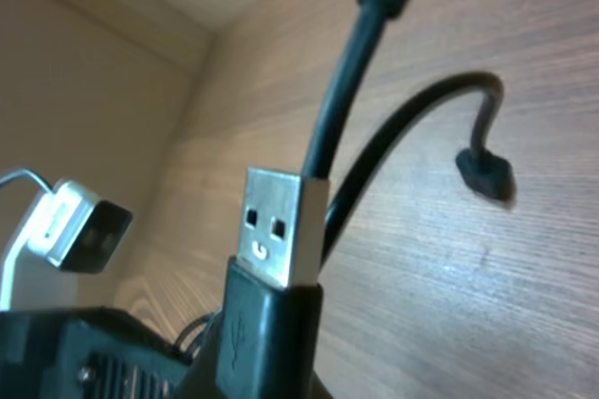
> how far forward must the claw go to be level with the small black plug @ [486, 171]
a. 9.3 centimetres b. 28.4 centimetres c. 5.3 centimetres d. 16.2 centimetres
d
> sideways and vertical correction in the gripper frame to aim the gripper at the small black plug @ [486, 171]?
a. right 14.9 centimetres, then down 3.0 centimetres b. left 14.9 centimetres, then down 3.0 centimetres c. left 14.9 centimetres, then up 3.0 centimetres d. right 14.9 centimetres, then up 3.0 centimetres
a
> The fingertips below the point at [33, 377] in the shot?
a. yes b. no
b
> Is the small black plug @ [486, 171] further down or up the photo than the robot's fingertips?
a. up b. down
a
